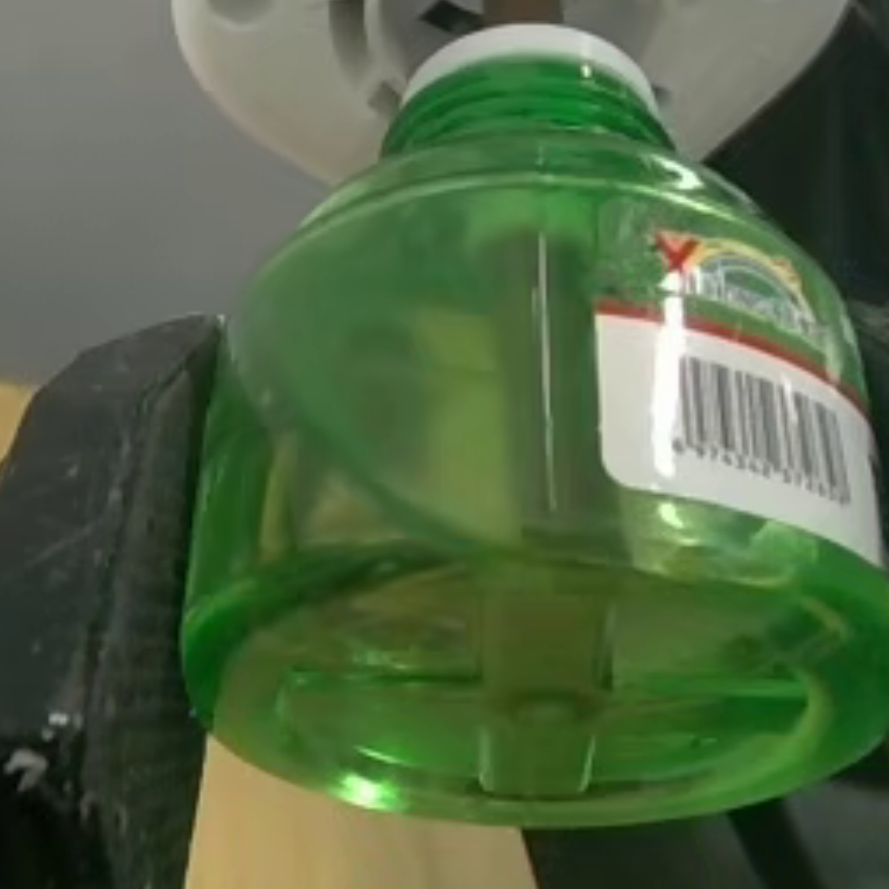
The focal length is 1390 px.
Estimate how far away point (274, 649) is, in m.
0.07
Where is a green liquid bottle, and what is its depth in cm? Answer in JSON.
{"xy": [544, 453], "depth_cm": 6.7}
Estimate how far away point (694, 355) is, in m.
0.07
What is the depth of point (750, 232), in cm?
8.2
